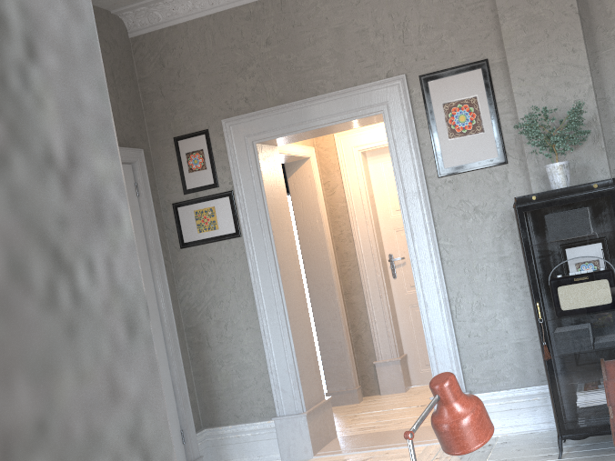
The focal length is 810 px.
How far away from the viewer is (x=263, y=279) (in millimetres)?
5634

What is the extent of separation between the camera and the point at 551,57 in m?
4.65

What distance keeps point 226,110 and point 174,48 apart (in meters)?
0.60

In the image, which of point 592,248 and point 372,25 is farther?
point 372,25

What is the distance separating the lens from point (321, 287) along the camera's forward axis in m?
7.17

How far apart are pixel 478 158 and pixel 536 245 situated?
91 centimetres

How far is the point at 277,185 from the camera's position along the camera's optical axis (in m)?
5.83

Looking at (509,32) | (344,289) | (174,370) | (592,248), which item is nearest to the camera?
(592,248)

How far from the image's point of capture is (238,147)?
18.6 ft

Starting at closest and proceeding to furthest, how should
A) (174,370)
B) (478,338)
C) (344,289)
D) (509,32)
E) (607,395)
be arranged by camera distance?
(607,395) → (509,32) → (478,338) → (174,370) → (344,289)

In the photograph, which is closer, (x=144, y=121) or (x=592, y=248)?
(x=592, y=248)

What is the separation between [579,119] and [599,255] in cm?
82

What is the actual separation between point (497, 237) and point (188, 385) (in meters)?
2.43

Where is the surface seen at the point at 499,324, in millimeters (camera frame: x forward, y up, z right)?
(5039, -598, 1222)

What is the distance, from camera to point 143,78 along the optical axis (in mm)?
5944

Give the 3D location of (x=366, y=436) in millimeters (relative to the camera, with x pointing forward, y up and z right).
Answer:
(5738, -1471, 418)

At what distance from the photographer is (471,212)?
508 cm

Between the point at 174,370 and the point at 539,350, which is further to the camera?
the point at 174,370

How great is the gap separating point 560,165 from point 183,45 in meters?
2.87

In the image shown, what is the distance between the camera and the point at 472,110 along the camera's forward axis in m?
5.04

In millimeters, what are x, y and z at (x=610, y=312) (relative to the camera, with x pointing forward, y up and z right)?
(4194, -442, 1628)

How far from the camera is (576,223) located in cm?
424

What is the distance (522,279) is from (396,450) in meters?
1.40
